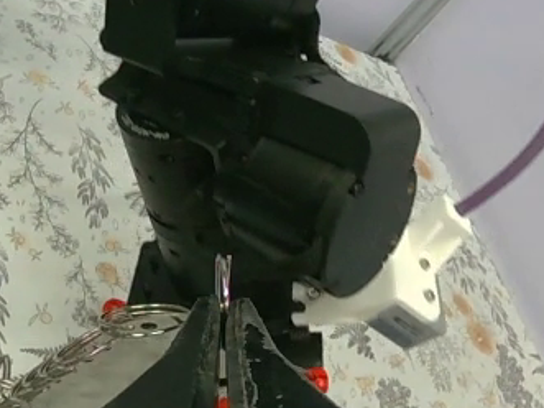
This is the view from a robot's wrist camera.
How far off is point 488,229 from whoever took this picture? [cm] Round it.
roughly 91 cm
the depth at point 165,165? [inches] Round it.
roughly 10 in
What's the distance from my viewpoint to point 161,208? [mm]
roughly 270 mm
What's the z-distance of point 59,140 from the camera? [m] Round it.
roughly 0.53 m
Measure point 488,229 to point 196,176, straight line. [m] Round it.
roughly 0.74 m
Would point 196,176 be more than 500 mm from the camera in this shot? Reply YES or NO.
NO
